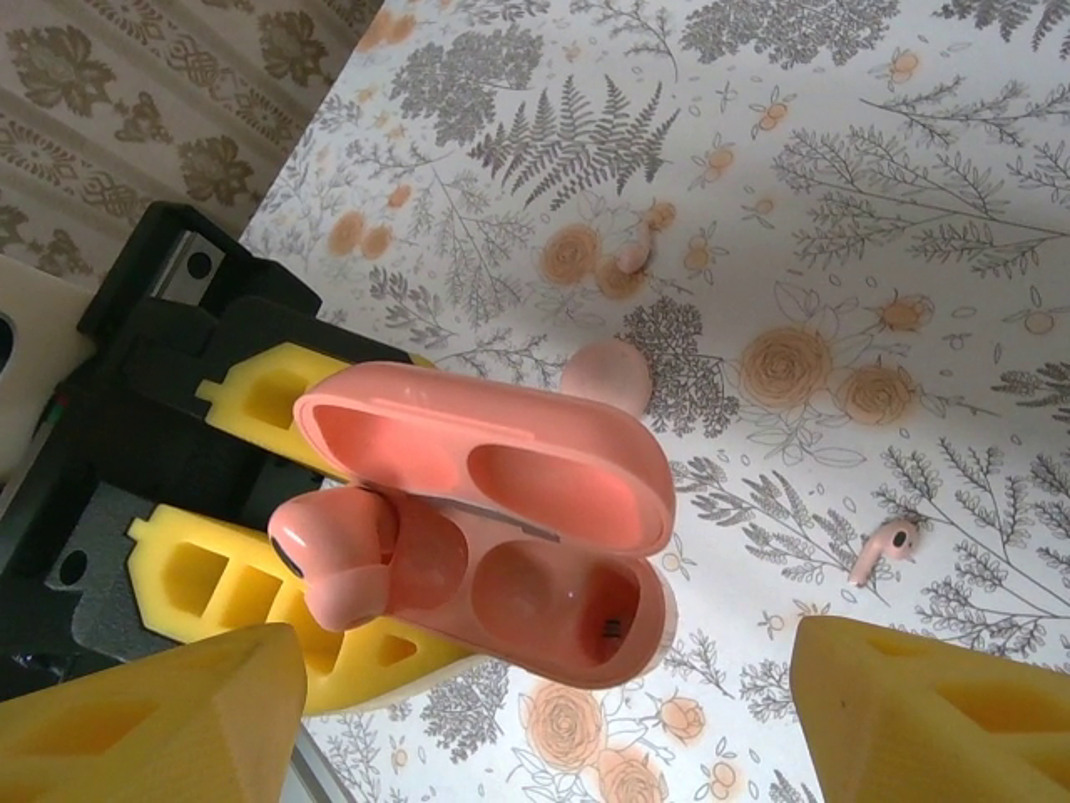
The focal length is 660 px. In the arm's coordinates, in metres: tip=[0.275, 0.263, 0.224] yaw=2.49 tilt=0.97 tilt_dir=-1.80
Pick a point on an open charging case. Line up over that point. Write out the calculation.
Open charging case: at (552, 561)
Going straight down, the gripper lands at: (550, 650)
Gap right in the picture ~ 0.000 m
Gap up in the picture ~ 0.013 m
Picture right, in the arm's axes = (cos(yaw), sin(yaw)) = (cos(2.49), sin(2.49)) = (-0.795, 0.606)
Picture up, in the arm's axes = (-sin(yaw), cos(yaw)) = (-0.606, -0.795)
Move = gap right * picture right + gap up * picture up = 0.000 * (-0.795, 0.606) + 0.013 * (-0.606, -0.795) = (-0.008, -0.010) m
Goal = tip + move = (0.275, 0.263) + (-0.008, -0.010) = (0.267, 0.253) m
Length of the move = sqrt((-0.008)**2 + (-0.010)**2) = 0.013 m
Lined up before the move (within 0.02 m)? 0.013 < 0.02, so yes
